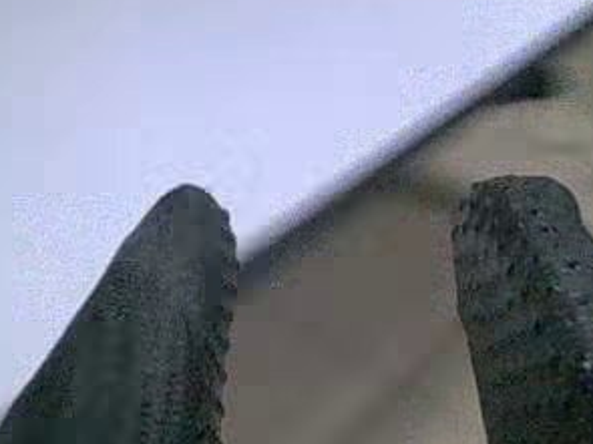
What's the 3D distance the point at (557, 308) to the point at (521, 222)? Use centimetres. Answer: 1.4
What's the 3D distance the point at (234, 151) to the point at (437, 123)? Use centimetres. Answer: 8.1
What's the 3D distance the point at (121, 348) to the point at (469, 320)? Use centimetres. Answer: 4.4
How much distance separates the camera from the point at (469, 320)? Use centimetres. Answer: 9.7
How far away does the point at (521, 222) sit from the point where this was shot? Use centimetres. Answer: 8.4
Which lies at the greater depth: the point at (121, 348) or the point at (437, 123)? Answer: point at (437, 123)
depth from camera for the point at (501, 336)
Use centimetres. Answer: 8.6
